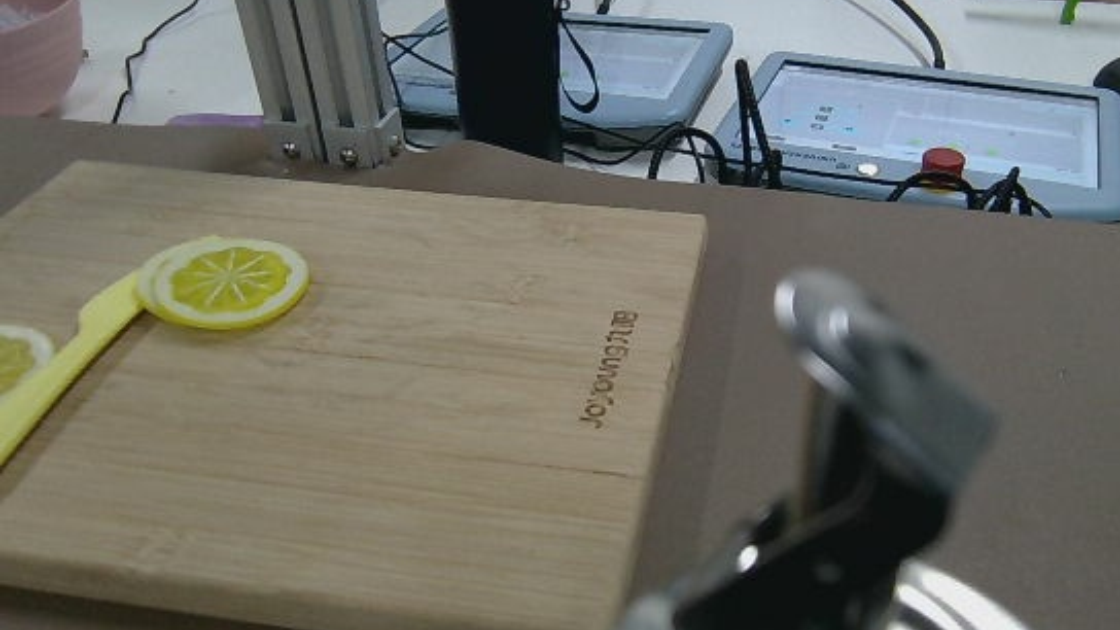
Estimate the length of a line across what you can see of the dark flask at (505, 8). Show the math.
Actual span ≈ 6.8 cm
Endpoints: (447, 11), (554, 6)
Span in pixels = √((554 - 447)² + (11 - 6)²) = 107 px
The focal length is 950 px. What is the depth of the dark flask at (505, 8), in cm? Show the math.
Distance from the camera = focal length · actual span / span in pixels = 950 · 6.8 / 107 = 60.4 cm
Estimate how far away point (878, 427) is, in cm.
13.0
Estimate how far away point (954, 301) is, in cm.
42.7
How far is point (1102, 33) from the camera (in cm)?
98.1
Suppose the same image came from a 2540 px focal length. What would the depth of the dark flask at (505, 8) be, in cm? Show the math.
Distance from the camera = focal length · actual span / span in pixels = 2540 · 6.8 / 107 = 161.4 cm
